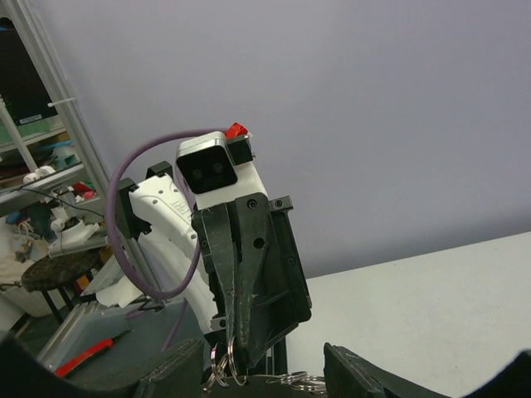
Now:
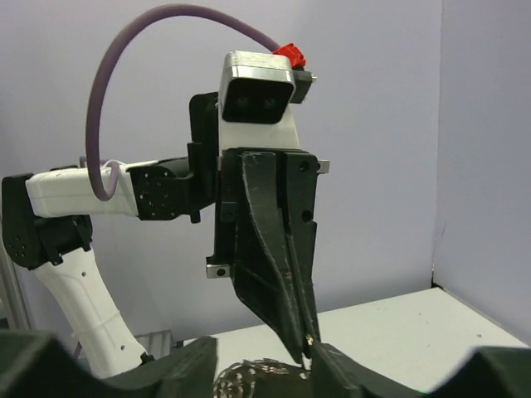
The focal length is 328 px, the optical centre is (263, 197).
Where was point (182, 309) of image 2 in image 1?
hidden
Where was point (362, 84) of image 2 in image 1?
out of view
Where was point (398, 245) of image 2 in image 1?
[524, 172]
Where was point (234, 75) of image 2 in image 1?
moved
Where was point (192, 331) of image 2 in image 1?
hidden
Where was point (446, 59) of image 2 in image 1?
out of view
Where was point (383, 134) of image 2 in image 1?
[503, 33]
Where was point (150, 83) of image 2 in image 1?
[212, 32]
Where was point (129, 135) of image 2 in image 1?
[202, 92]
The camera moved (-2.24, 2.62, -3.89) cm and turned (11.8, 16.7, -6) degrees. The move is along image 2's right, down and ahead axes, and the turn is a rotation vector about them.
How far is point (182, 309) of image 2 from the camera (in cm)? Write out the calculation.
Match in image 1: hidden, so can't triangulate
Estimated depth: about 78.9 cm
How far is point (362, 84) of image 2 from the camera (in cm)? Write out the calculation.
Match in image 1: out of view, so can't triangulate
Estimated depth: about 74.4 cm
